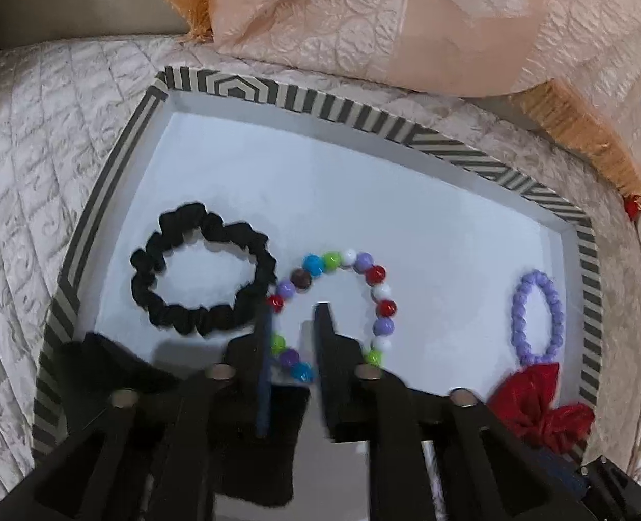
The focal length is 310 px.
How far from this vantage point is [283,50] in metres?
0.192

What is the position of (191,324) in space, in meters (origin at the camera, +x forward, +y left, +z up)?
(0.131, 0.057, -0.029)

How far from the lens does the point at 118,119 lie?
0.159m

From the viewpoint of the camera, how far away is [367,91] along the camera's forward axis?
0.212 m

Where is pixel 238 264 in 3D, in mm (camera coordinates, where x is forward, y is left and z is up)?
(150, 40, -2)

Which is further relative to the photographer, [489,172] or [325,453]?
[489,172]

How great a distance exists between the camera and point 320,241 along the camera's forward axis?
16.3cm

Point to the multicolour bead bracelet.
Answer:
(378, 292)

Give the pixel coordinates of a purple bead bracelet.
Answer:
[538, 319]

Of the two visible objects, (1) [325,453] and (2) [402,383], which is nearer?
(2) [402,383]

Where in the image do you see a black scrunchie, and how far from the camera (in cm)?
(203, 270), 14.5 cm

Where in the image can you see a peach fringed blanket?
[396, 8]

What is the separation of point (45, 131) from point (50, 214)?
0.244 feet

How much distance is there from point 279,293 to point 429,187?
0.117m

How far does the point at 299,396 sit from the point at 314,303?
0.047 metres

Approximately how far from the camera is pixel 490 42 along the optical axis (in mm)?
158

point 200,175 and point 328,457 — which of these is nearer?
point 328,457

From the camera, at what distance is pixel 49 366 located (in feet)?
0.288

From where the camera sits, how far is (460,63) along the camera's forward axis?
0.597 feet

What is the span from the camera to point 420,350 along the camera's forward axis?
0.161 metres

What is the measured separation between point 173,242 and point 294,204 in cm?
6.6
